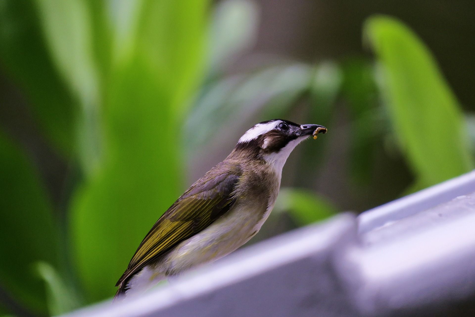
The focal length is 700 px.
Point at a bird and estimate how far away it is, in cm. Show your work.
Location: (217, 207)
Opposite edges: (114, 298), (317, 124)
Size in pixels = √((317 − 114)² + (298 − 124)²) = 267 px
Real size ≈ 14.5 cm
Distance from the camera = focal length × real size / size in pixels = 700 × 14.5 / 267 = 38.0 cm
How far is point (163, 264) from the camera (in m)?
0.366
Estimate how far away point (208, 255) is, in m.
0.356
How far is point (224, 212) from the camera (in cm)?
37.5
